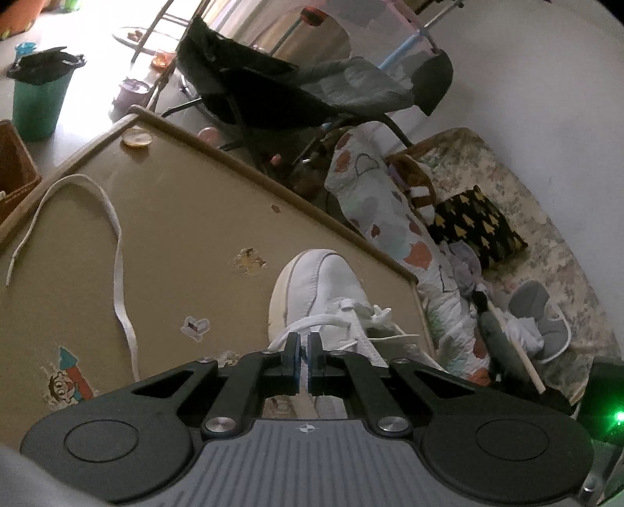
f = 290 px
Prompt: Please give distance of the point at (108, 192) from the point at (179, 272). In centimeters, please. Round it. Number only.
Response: 10

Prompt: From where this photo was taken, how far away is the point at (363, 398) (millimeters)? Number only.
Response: 73

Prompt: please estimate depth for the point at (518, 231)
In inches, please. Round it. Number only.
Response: 43

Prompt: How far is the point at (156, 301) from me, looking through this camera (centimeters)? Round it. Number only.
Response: 18

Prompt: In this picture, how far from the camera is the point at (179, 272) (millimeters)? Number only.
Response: 203

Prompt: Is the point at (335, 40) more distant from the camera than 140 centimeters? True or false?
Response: true

